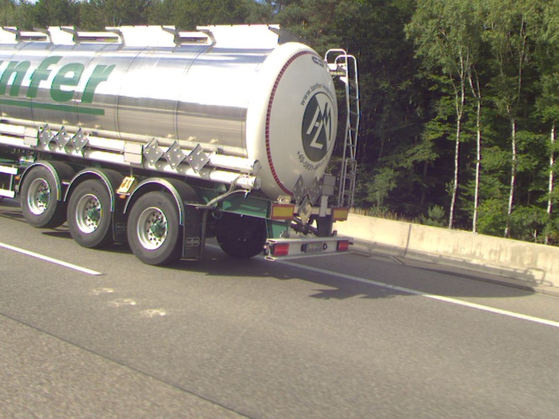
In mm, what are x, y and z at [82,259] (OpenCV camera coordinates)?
(-2749, 666, 7962)

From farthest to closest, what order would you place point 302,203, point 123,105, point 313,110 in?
point 123,105 → point 302,203 → point 313,110

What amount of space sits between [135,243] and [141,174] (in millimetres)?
1385

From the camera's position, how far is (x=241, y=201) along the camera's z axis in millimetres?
8055

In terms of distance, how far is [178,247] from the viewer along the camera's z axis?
8002mm

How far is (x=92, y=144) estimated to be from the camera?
29.8ft

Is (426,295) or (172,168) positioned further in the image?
(426,295)

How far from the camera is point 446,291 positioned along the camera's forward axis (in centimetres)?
936

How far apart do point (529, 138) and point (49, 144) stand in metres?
27.3

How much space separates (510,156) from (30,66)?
31.2 m

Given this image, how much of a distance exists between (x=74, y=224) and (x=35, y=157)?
12.1 feet

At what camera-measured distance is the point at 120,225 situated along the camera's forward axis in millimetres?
8787

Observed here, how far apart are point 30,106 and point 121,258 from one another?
3625 millimetres

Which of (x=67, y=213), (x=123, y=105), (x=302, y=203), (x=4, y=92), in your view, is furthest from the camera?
(x=4, y=92)

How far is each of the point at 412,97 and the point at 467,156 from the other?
6386 millimetres

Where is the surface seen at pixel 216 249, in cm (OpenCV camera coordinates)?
(-85, 51, 758)

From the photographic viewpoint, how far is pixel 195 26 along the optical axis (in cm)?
860

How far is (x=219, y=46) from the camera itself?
853 cm

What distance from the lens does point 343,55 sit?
7583 millimetres

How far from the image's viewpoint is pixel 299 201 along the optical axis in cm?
786

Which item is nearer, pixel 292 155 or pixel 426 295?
pixel 292 155

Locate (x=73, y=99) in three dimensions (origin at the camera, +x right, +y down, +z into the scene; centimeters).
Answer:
(-345, -178, 939)

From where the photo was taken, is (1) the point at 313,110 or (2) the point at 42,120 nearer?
(1) the point at 313,110
